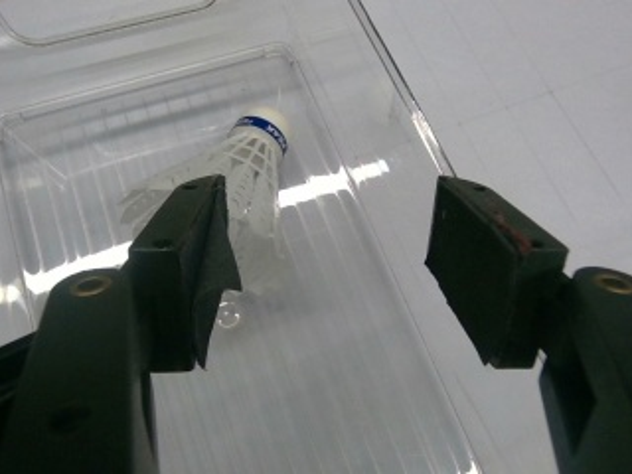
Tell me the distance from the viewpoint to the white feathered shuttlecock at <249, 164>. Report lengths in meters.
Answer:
About 0.171 meters from the camera.
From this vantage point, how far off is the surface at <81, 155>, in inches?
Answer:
Estimated at 7.9 inches.
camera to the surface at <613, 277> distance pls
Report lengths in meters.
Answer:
I'd say 0.078 meters.
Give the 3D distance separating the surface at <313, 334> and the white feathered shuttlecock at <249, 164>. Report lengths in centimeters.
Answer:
The distance is about 7.7 centimeters.
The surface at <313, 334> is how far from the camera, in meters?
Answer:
About 0.186 meters from the camera.
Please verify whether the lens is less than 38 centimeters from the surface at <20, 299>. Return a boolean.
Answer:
True
